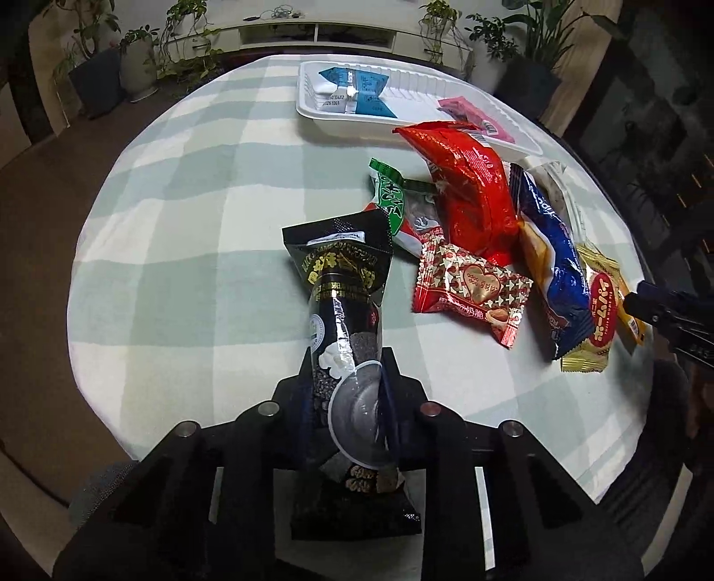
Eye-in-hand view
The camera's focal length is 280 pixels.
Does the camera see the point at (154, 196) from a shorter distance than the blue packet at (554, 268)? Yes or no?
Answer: No.
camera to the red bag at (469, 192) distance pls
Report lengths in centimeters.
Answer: 14.8 cm.
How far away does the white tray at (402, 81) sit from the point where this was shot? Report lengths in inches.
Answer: 12.0 in.
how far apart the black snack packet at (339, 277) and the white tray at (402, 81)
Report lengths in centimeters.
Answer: 35.3 cm.
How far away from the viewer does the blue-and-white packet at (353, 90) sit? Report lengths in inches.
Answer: 8.5 in.
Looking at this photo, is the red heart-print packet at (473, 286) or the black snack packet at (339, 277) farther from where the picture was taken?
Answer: The red heart-print packet.
